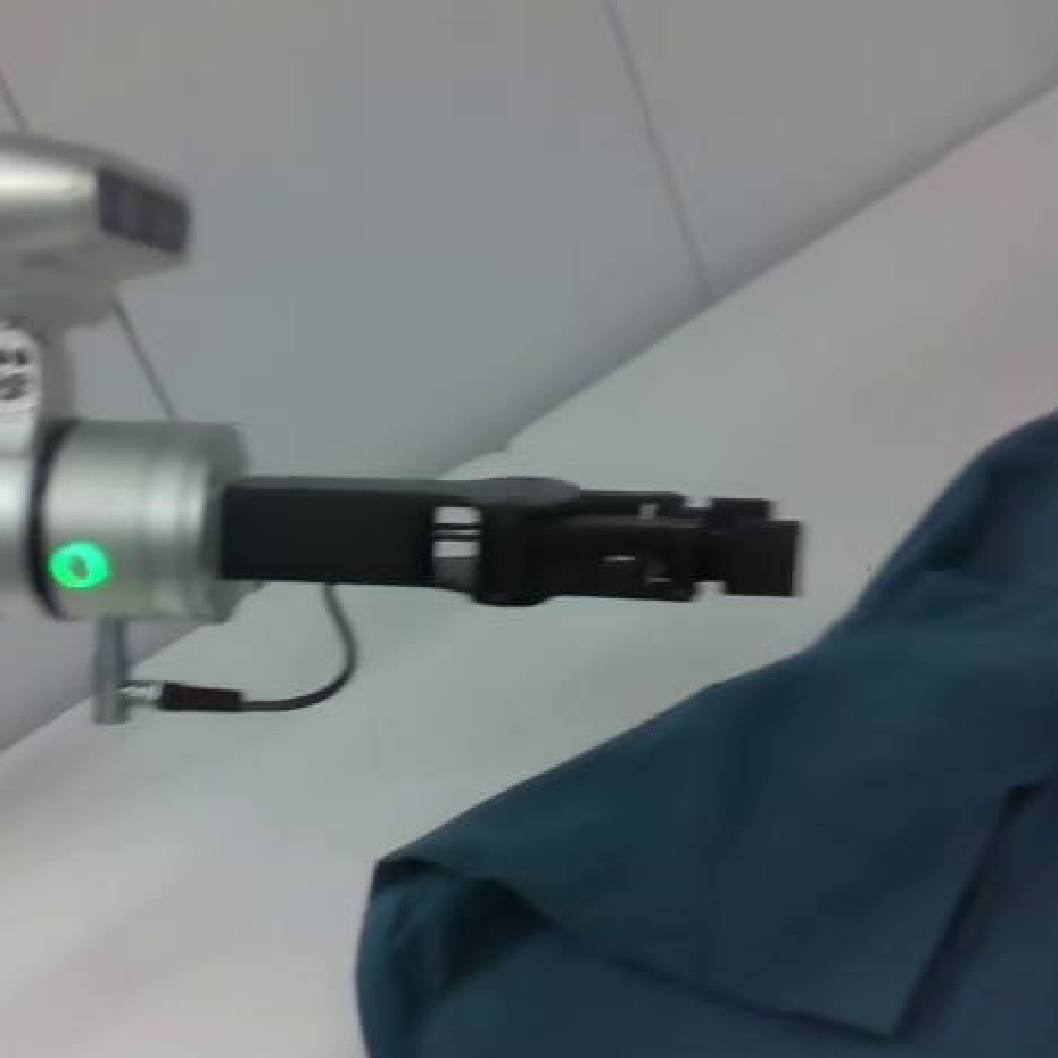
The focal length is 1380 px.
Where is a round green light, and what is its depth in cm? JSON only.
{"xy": [80, 567], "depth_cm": 42.7}
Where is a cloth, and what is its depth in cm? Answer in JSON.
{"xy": [820, 874], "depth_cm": 41.1}
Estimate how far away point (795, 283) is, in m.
0.949
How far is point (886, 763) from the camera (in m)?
0.441
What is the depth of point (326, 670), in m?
0.729
